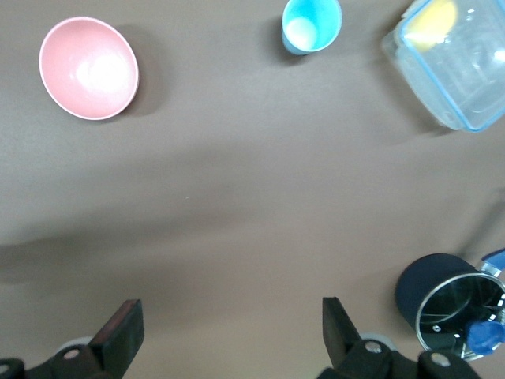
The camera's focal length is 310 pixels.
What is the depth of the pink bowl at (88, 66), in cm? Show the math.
Actual size ≈ 13.8 cm
Edge pixels: (55, 101), (121, 35)
Apparent size = sqrt((121 - 55)^2 + (101 - 35)^2) = 93 px
Distance = focal length * actual size / apparent size = 310 * 13.8 / 93 = 46.0 cm
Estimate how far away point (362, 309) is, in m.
0.595
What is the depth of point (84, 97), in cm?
47.2
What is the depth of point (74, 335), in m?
0.587
